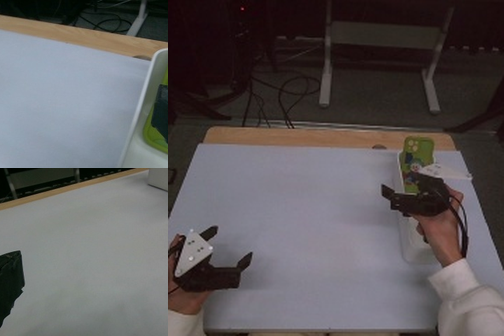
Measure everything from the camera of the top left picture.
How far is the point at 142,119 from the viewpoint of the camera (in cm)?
25.1

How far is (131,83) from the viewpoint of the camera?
0.307 m

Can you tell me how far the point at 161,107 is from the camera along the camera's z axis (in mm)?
91

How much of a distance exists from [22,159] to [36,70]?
6.49 inches

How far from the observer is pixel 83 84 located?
12.09 inches

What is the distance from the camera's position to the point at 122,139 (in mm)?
241

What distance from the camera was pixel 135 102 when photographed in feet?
0.920

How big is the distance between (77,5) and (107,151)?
5.613 ft

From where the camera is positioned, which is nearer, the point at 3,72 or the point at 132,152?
the point at 132,152

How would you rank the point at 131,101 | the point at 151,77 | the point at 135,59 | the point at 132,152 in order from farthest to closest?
the point at 135,59 → the point at 131,101 → the point at 132,152 → the point at 151,77

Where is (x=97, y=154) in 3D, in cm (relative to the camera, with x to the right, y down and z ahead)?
(1.6, 8.5, 22.8)

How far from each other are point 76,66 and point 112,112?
115 mm

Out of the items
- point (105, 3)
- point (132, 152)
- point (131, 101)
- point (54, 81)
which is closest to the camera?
point (132, 152)

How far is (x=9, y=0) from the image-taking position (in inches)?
53.96

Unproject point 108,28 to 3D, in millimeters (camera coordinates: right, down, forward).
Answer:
(202, -469, 1614)

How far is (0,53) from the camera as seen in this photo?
37.3cm

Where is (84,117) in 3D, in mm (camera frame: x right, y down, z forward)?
(-1, 47, 264)

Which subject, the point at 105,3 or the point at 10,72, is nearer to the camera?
the point at 10,72

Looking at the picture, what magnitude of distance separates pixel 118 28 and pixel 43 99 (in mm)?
1450

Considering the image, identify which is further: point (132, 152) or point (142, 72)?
point (142, 72)

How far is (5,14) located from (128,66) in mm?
1413

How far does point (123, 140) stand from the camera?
9.46 inches

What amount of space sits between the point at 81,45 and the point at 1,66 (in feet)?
0.587
